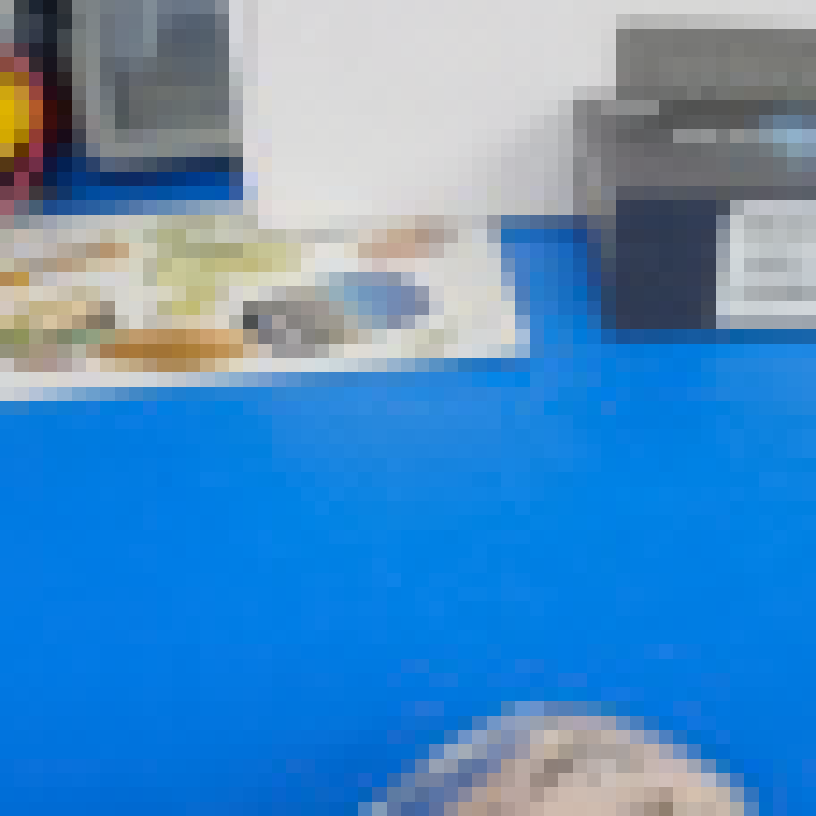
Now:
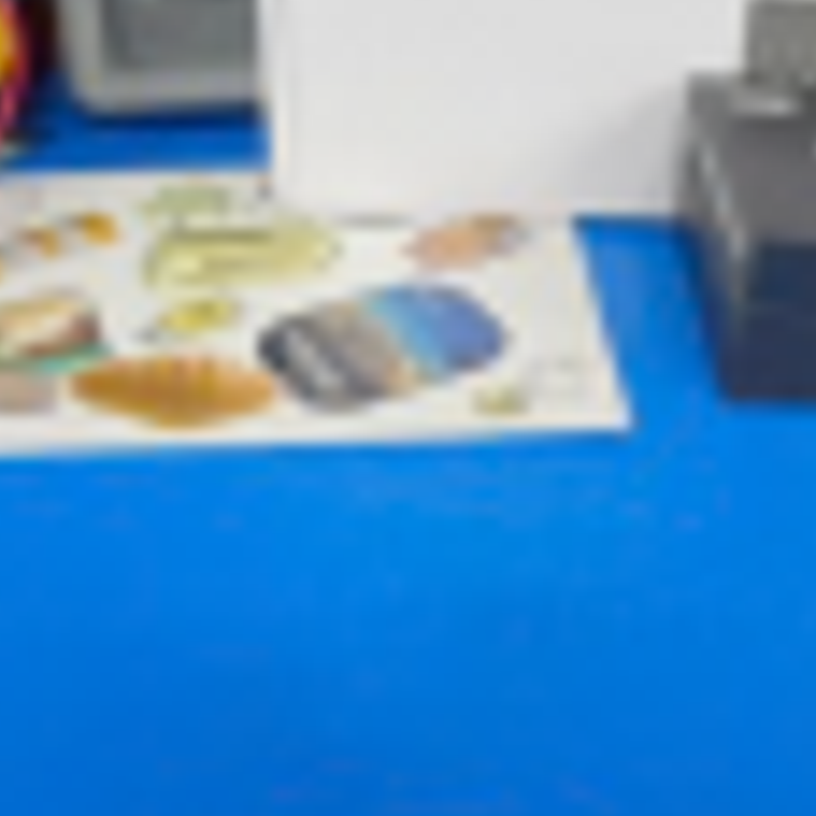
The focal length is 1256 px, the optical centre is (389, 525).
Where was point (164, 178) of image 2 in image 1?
[162, 214]
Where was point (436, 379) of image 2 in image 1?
[376, 330]
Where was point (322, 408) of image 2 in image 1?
[287, 354]
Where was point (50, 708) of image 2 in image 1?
[76, 549]
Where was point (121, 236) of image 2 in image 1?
[129, 253]
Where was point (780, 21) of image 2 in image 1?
[641, 46]
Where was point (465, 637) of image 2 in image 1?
[394, 488]
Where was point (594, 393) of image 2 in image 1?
[498, 332]
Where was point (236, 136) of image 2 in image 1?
[217, 180]
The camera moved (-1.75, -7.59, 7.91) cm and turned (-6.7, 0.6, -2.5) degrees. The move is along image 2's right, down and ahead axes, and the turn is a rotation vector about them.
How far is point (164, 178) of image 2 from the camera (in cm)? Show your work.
Same point in image 1: (162, 214)
Lens distortion: too large to triangulate
Estimated depth ≈ 41.9 cm
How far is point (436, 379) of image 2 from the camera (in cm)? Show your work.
Same point in image 1: (376, 330)
Lens distortion: small
Corrected for the turn = (376, 330) rotated by (6.7, -0.6, 2.5) degrees = (374, 175)
Disparity in y = 175 − 379 = -204 px
Pixels from centre = 175 − 525 = -350 px
Depth = (focal length × move down − pixels from centre × move ahead) ÷ disparity = (1256 × (-7.59) − (-350) × 7.91) ÷ (-204) = (-9533.04 − (-2768.5)) ÷ (-204) = -6764.54 ÷ (-204) = 33.2 cm
